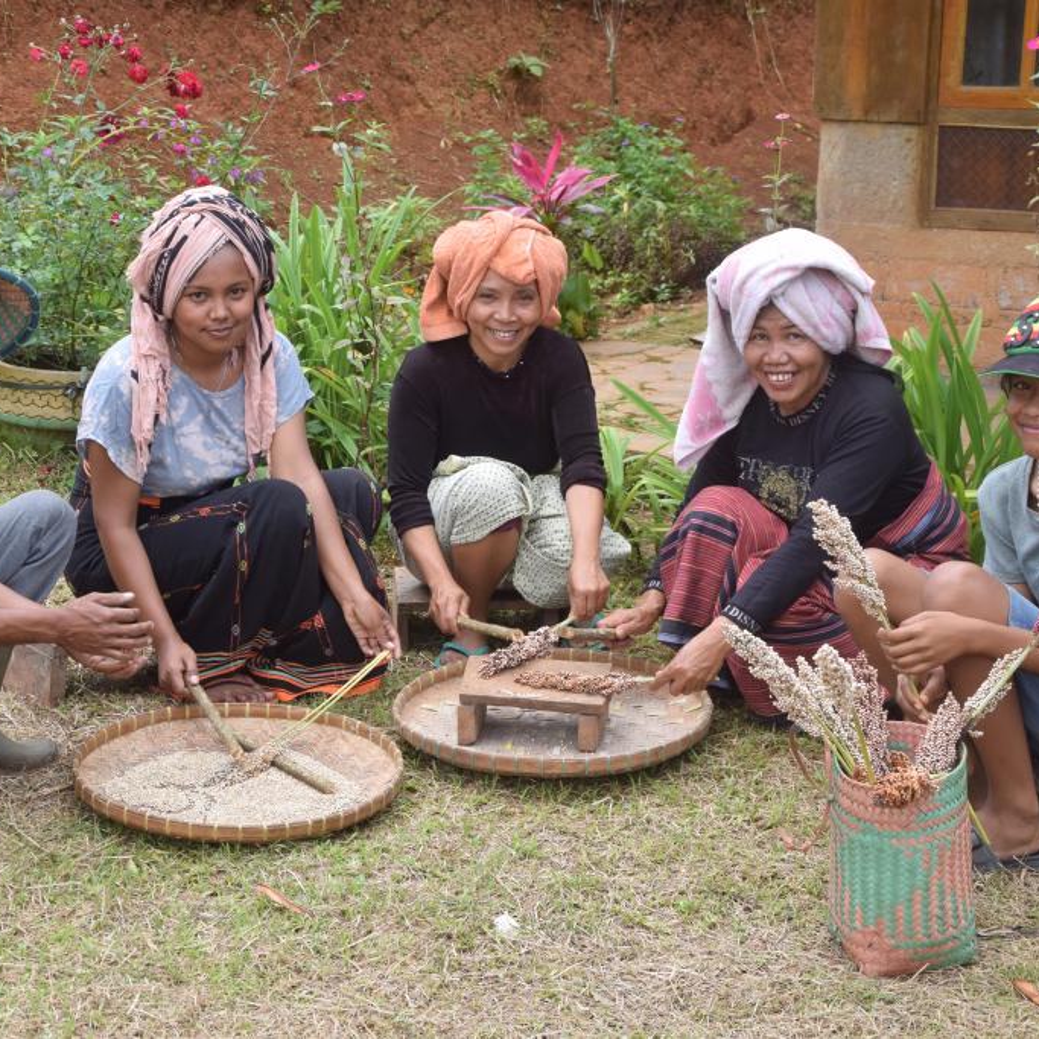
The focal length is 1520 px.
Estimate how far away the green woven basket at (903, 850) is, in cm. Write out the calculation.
Endpoints: (962, 751), (971, 961)
True size ≈ 33.0 cm
Size in the image = sqrt((971 - 962)^2 + (961 - 751)^2) = 210 px
Distance = focal length * true size / size in the image = 1520 * 33.0 / 210 = 238.9 cm
